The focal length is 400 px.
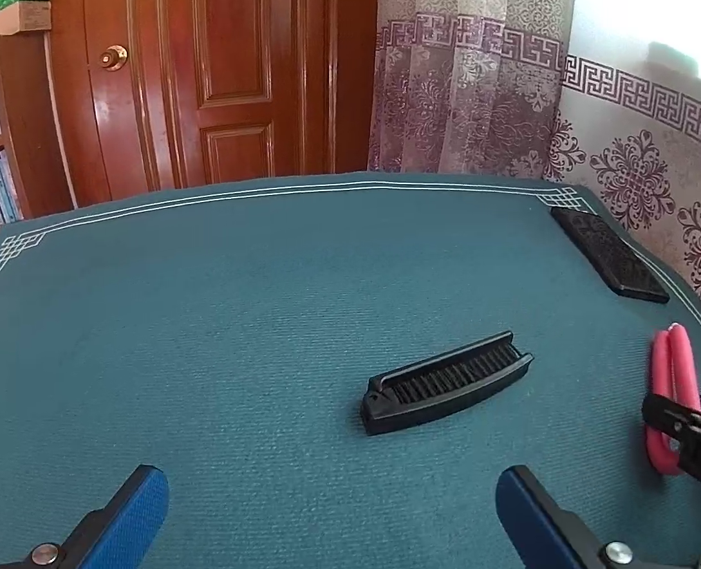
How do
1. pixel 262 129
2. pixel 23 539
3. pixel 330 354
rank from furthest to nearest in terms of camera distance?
pixel 262 129
pixel 330 354
pixel 23 539

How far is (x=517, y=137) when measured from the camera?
486mm

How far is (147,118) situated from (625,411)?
3.620 ft

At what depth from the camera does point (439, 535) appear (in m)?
0.135

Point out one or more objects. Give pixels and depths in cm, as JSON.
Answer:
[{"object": "worktop", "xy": [224, 327], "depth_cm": 22.9}, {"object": "black folding comb", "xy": [446, 382], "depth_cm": 18.6}, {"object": "brown panelled door", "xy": [224, 44], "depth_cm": 82.7}]

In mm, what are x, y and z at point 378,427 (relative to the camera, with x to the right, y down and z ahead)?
(13, 64, 170)

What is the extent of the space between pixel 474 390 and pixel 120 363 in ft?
0.645

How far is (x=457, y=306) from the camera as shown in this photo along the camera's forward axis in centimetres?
25.8

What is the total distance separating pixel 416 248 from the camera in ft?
1.029

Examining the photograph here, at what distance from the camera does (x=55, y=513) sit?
122 millimetres

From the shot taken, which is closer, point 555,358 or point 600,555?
point 600,555

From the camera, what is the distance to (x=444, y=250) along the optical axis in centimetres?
31.5

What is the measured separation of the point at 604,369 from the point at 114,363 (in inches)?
12.14

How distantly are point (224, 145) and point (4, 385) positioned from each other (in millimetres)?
913

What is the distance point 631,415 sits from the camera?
0.187 m

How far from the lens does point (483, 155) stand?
1.580 ft

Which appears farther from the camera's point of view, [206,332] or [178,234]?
[178,234]

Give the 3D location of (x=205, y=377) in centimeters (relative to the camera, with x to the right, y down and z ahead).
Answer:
(-7.8, 4.8, 19.8)
